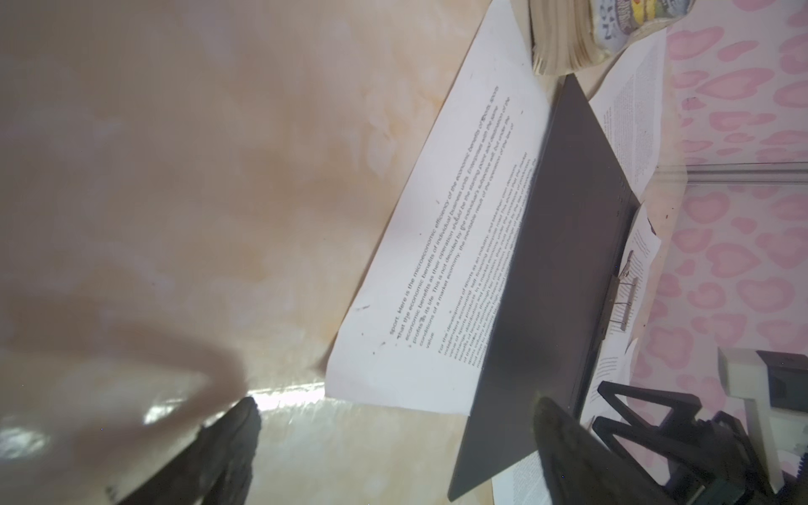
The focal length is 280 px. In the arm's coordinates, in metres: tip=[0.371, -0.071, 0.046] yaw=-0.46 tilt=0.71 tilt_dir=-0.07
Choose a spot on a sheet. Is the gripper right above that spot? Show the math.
Sheet: at (410, 344)
Going straight down, the gripper lands at: (334, 360)
Error right in the image ≈ 0.046 m
Error up in the image ≈ -0.009 m, ignoring height (the point only appears above the landing spot because of the viewpoint)
Image right, in the arm's axes = (cos(yaw), sin(yaw)) = (cos(-0.46), sin(-0.46)) = (0.896, -0.444)
Image up, in the arm's axes = (-sin(yaw), cos(yaw)) = (0.444, 0.896)
Move = error right × image right + error up × image up = 0.046 × (0.896, -0.444) + (-0.009) × (0.444, 0.896) = (0.037, -0.028) m
New position = tip + move = (0.371, -0.071) + (0.037, -0.028) = (0.408, -0.099) m
Length of the move = √(0.037² + (-0.028)²) = 0.046 m
Lined up (within 0.02 m)? 0.046 ≥ 0.02, so no
